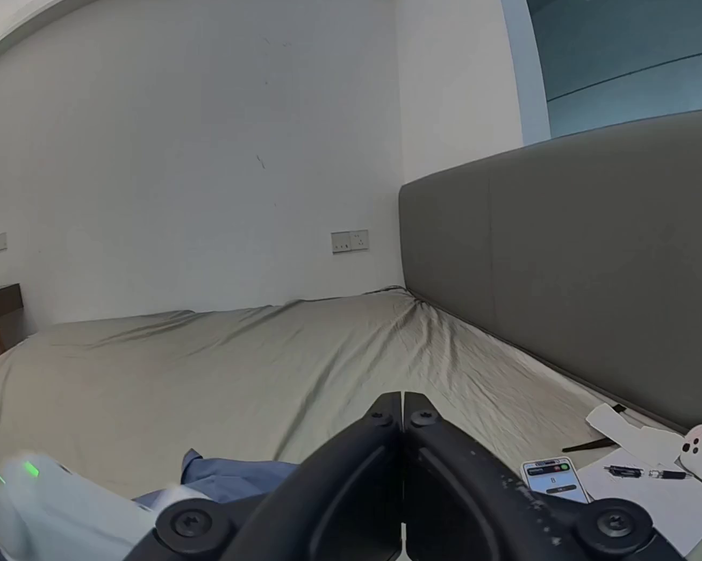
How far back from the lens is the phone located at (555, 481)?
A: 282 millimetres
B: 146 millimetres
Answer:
A
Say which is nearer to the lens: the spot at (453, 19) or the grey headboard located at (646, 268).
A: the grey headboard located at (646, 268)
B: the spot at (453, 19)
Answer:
A
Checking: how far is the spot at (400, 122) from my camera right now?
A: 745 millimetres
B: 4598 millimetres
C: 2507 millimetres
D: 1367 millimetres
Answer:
D
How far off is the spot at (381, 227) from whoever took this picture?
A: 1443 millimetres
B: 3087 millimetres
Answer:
A
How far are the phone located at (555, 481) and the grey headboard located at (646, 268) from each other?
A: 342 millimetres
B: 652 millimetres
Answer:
A
